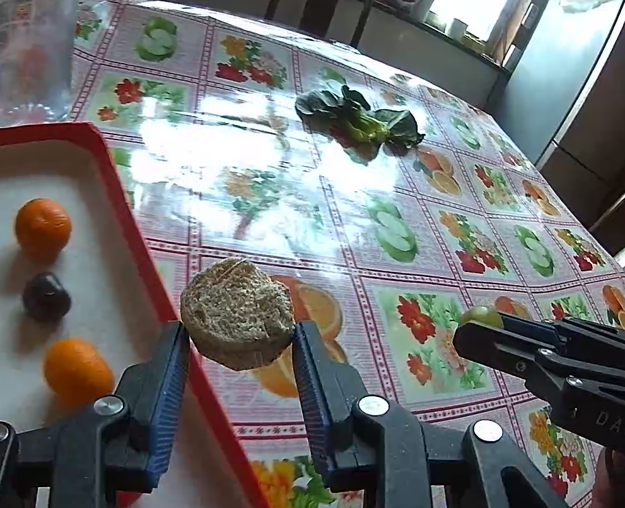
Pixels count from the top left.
Along the camera's viewing axis, the point at (x=343, y=13) is 4.5 feet out.
Along the camera's viewing axis, the point at (x=408, y=337) is 0.9 feet out.
Along the camera's viewing axis, the point at (x=340, y=1) is 4.4 feet out.
Along the camera's viewing axis, the point at (x=241, y=86) is 1.4 feet out.
Along the camera's viewing axis, the point at (x=489, y=110) is 5.9 feet out.
Along the camera's viewing axis, the point at (x=226, y=232) is 0.9 feet out.
The distance from the point at (x=340, y=1) to the point at (x=241, y=86) is 4.1 feet.
From the viewpoint of this photo, the point at (x=502, y=45) is 5.4 feet away.
